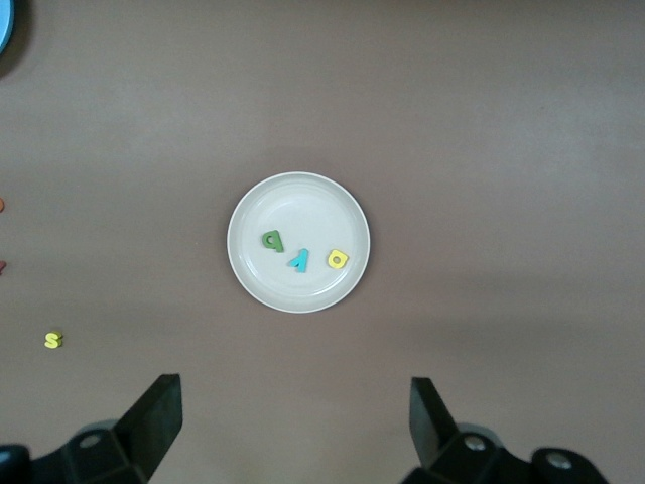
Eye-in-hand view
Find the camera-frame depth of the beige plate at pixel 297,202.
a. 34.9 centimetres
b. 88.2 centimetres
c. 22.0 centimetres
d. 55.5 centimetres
d
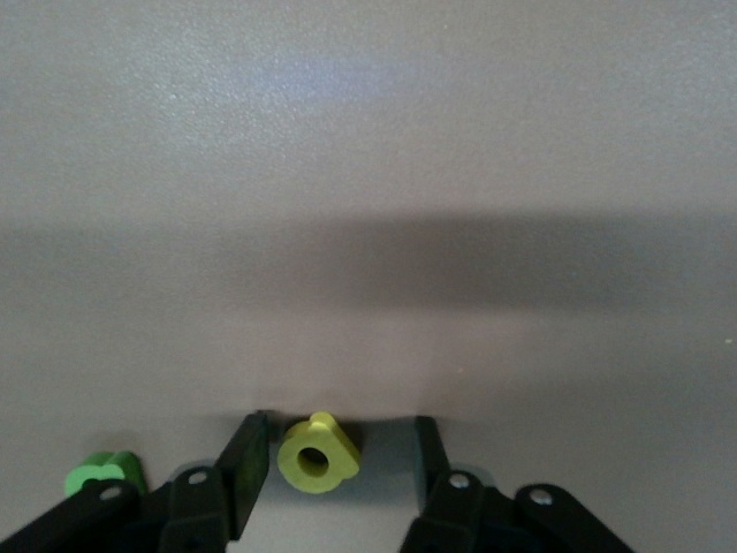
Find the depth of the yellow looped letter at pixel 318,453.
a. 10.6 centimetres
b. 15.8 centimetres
b
